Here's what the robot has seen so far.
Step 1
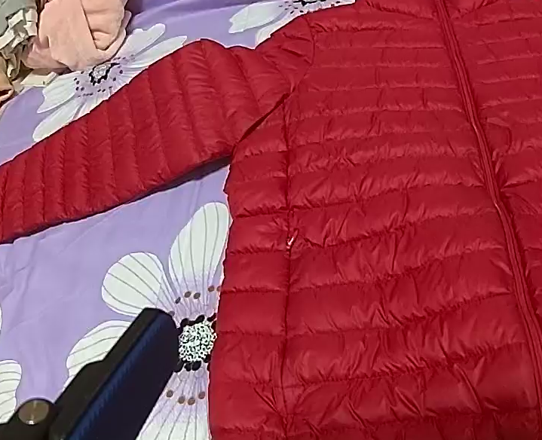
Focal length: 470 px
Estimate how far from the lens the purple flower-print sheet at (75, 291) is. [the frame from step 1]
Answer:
40.7 cm
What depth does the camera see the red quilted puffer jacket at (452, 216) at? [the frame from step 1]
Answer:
30.1 cm
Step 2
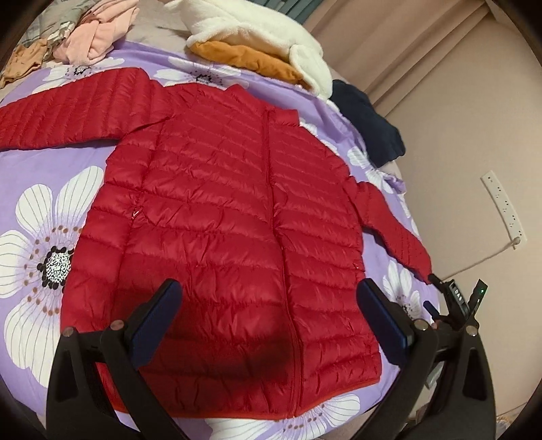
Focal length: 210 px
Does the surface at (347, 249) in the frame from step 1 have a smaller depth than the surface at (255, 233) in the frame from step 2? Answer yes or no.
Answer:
no
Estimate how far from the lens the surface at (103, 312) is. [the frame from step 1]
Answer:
38.4 cm
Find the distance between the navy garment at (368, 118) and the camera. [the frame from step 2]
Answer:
55.1 cm
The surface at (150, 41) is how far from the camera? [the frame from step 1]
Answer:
65.9 cm
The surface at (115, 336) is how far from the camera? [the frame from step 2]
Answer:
5.4 cm
